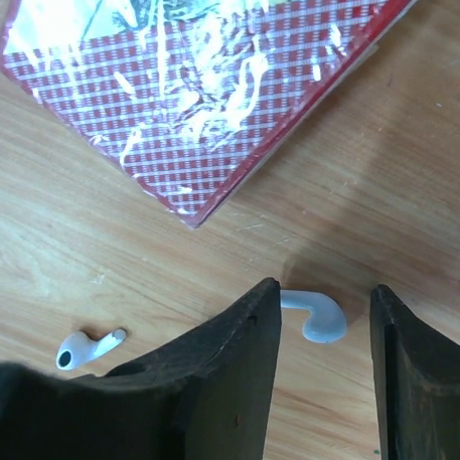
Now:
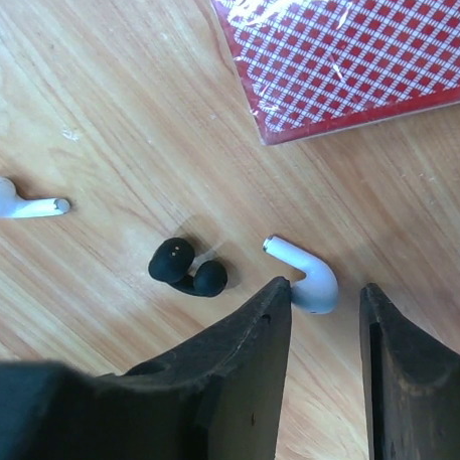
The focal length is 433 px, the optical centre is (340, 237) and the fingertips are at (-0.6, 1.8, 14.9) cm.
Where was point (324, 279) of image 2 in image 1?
[326, 308]
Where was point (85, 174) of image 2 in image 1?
[121, 304]
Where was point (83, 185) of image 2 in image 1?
[124, 313]
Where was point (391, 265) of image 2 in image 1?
[375, 270]
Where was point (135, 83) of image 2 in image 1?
[109, 222]
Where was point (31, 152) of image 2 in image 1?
[82, 304]
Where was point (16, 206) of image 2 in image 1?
[92, 349]
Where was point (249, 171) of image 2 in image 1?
[220, 247]
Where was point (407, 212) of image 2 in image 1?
[356, 219]
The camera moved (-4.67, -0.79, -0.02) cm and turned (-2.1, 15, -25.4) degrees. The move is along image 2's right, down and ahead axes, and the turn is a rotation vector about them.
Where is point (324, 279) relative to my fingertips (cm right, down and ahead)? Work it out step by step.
Same point in image 1: (326, 308)
Lens distortion: small
Without the rotation = (326, 308) rotated by (2.1, -15, 25.4) degrees = (185, 256)
Parallax in x = 185 − 324 = -139 px
Pixels from centre = 185 − 340 = -155 px
Depth = (focal length × move right − pixels from centre × move ahead) ÷ parallax = (433 × (-4.67) − (-155) × (-0.02)) ÷ (-139) = (-2022.11 − 3.1) ÷ (-139) = -2025.21 ÷ (-139) = 14.6 cm
Right of the camera = (x − centre x) × depth ÷ focal length = (324 − 340) × 14.6 ÷ 433 = -0.5 cm
Down from the camera = (y − centre y) × depth ÷ focal length = (279 − 237) × 14.6 ÷ 433 = 1.4 cm
From the fingertips = (right, down, depth) − fingertips = (-0.5, 1.4, 14.6) − (-0.6, 1.8, 14.9) = (0.1, -0.4, -0.3) cm
Between the fingers? yes
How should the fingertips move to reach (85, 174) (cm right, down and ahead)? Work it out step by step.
Same point in image 1: (121, 304)
Lens distortion: small
Without the rotation = (121, 304) rotated by (2.1, -15, 25.4) degrees = (-50, 152)
Parallax in x = -50 − 85 = -135 px
Pixels from centre = -50 − 340 = -390 px
Depth = (focal length × move right − pixels from centre × move ahead) ÷ parallax = (433 × (-4.67) − (-390) × (-0.02)) ÷ (-135) = (-2022.11 − 7.8) ÷ (-135) = -2029.91 ÷ (-135) = 15.0 cm
Right of the camera = (x − centre x) × depth ÷ focal length = (85 − 340) × 15.0 ÷ 433 = -8.8 cm
Down from the camera = (y − centre y) × depth ÷ focal length = (174 − 237) × 15.0 ÷ 433 = -2.2 cm
From the fingertips = (right, down, depth) − fingertips = (-8.8, -2.2, 15.0) − (-0.6, 1.8, 14.9) = (-8.2, -4.0, 0.1) cm
Between the fingers? no
